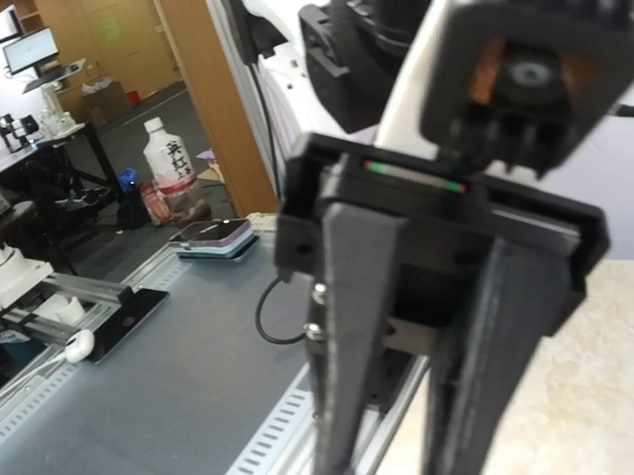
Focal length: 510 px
Input: What is the distance between the camera and the spot at pixel (x=529, y=330)?
Output: Approximately 117 mm.
Input: What is the distance between the camera and the spot at pixel (x=147, y=190)?
Output: Approximately 3345 mm.
Input: Straight-line distance, the spot at pixel (x=223, y=452) to the spot at pixel (x=474, y=277)?
Output: Approximately 416 mm.
Input: Estimate the distance between the camera and the spot at pixel (x=140, y=139).
Output: Approximately 4869 mm.
Input: What's the camera's distance to the spot at pixel (x=24, y=331)?
Output: Approximately 807 mm.
Input: Roughly how far is the spot at pixel (x=24, y=331) from the spot at pixel (x=529, y=330) in the actual scene?
Output: Approximately 898 mm.
Input: So is the spot at pixel (x=474, y=277) further from the camera than 240 mm, would you say?
Output: No.
